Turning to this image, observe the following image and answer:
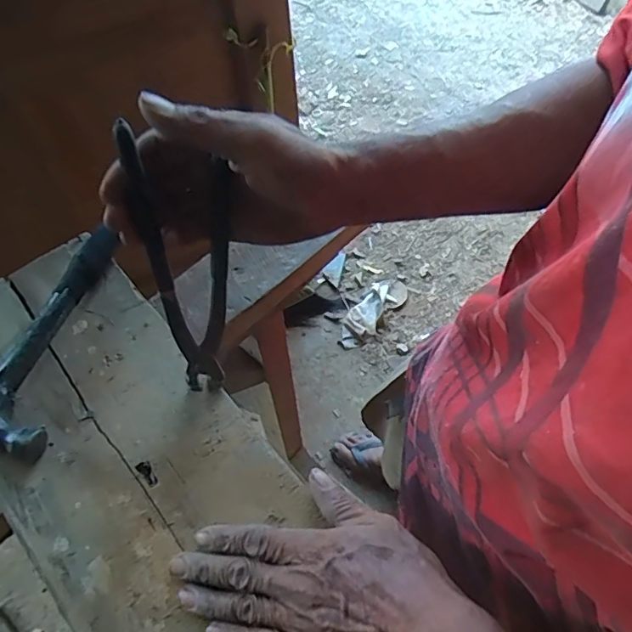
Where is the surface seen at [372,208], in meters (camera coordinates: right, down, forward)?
(0.039, -0.075, 0.359)

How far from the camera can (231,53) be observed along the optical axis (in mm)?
1092

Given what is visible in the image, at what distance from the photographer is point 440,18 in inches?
93.46

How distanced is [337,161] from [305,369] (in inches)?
44.79

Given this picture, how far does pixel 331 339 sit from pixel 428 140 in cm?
114.6

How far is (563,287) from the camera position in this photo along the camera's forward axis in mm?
240

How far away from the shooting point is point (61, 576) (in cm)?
36.7

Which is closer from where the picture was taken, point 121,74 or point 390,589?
point 390,589

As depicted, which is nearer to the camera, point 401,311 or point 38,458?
point 38,458

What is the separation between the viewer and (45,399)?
0.44 m

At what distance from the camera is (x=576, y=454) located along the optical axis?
20.4 centimetres

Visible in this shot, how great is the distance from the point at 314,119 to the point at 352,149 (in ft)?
5.86

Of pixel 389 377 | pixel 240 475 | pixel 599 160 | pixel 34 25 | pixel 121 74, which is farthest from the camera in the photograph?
pixel 389 377

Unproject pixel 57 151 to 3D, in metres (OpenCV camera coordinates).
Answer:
(-0.519, -0.330, 1.039)

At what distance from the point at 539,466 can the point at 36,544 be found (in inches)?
13.89

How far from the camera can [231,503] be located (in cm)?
39.4

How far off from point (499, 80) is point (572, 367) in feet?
7.03

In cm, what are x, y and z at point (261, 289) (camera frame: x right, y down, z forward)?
(-5.6, -2.7, 52.7)

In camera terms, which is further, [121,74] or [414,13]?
[414,13]

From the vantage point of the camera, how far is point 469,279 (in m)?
1.51

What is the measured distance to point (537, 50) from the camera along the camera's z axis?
217.8 centimetres

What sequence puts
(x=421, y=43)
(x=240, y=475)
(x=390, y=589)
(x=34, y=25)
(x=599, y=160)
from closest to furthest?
(x=599, y=160) → (x=390, y=589) → (x=240, y=475) → (x=34, y=25) → (x=421, y=43)

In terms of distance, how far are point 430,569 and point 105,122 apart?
1021 mm
